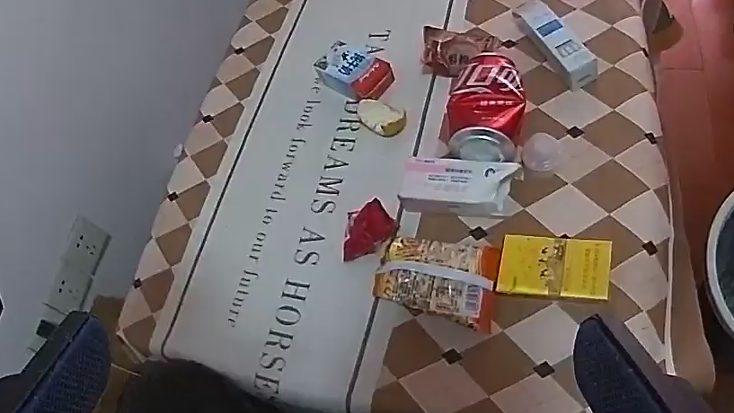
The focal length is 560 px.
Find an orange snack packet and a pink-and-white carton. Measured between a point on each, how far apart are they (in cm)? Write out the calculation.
Orange snack packet: at (437, 282), depth ≈ 47.7 cm
Pink-and-white carton: at (457, 183), depth ≈ 51.3 cm
Difference in the image plane ≈ 8.9 cm
Depth difference = 51.3 - 47.7 = 3.6 cm
Straight-line distance = √(difference in the image plane² + depth difference²) = √(8.9² + 3.6²) = 9.6 cm
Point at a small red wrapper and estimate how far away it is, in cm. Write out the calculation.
Pixel: (366, 229)
Edge pixels: (343, 244), (391, 214)
Size in pixels = √((391 - 343)² + (244 - 214)²) = 57 px
Physical size ≈ 5.6 cm
Distance from the camera = focal length · physical size / size in pixels = 560 · 5.6 / 57 = 55.0 cm
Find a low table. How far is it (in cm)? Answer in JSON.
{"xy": [247, 267], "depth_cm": 59.2}
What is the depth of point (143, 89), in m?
1.081
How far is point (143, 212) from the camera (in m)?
1.090
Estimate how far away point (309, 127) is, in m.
0.666
